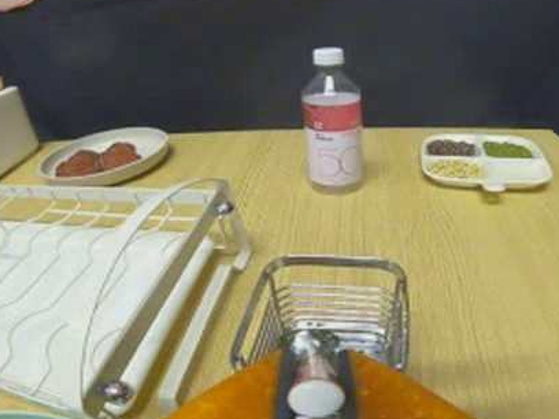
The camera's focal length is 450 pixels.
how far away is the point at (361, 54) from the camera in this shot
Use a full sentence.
The point at (361, 54) appears at a camera distance of 623 mm.

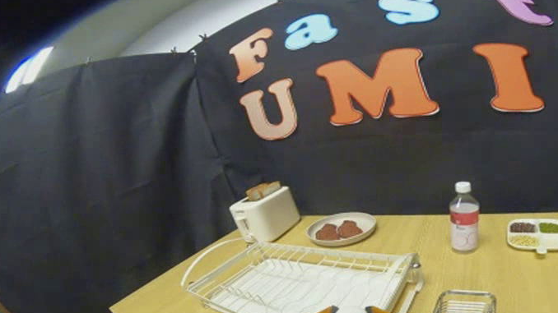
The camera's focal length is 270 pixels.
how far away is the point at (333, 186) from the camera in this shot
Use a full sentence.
The point at (333, 186) appears at a camera distance of 894 mm.

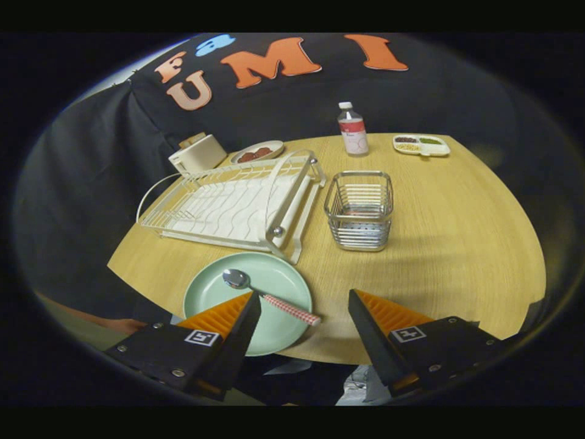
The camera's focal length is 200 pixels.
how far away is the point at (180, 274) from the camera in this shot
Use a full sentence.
The point at (180, 274) appears at a camera distance of 376 mm.

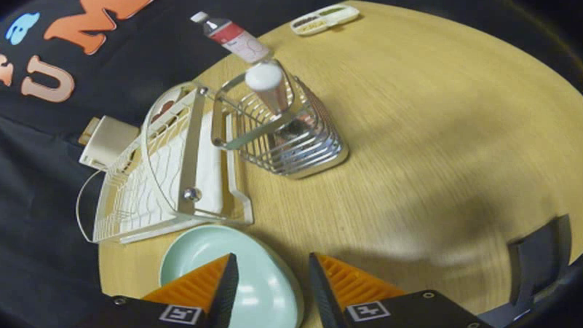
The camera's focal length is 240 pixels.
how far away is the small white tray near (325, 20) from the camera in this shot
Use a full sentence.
The small white tray near (325, 20) appears at a camera distance of 353 mm.

